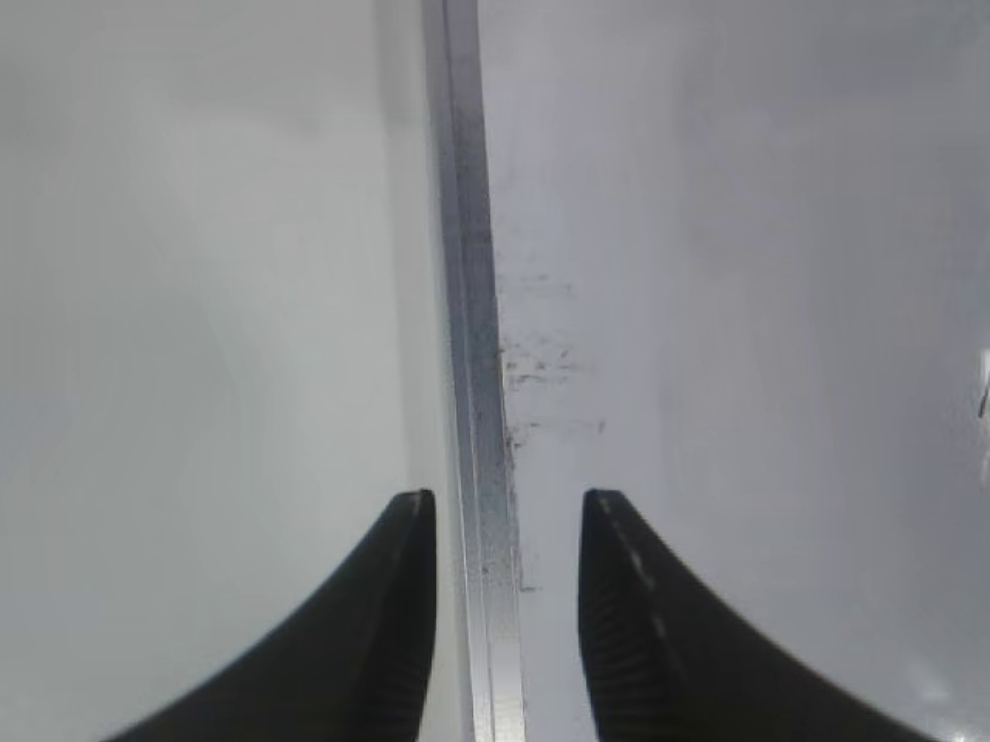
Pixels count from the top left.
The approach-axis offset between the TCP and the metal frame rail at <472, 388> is 0.134 meters.
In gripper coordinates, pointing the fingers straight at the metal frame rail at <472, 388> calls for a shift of 0.011 meters to the left and 0.030 meters down.
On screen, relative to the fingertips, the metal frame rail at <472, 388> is higher.
